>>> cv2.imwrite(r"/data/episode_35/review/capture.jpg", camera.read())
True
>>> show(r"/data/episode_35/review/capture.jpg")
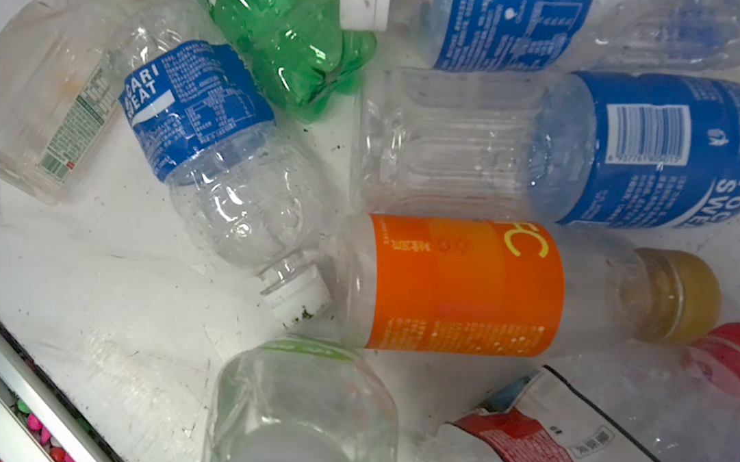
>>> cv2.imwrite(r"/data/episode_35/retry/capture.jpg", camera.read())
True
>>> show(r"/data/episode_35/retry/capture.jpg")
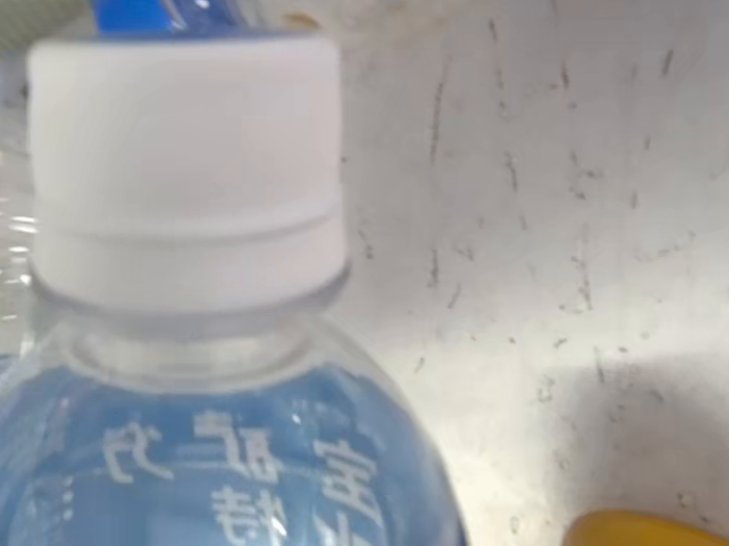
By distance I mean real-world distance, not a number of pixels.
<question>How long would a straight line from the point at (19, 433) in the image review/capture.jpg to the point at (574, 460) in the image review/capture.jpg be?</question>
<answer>11.0 inches.</answer>
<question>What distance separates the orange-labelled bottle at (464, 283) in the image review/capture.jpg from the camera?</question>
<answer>7.8 inches.</answer>
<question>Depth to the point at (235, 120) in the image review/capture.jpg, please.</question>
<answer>8.3 inches.</answer>
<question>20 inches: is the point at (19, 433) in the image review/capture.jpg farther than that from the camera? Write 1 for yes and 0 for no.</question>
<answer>0</answer>
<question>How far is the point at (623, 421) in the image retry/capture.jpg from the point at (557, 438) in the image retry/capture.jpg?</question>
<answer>0.5 inches.</answer>
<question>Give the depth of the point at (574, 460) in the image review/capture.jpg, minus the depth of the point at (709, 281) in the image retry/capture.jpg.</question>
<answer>2.4 inches.</answer>
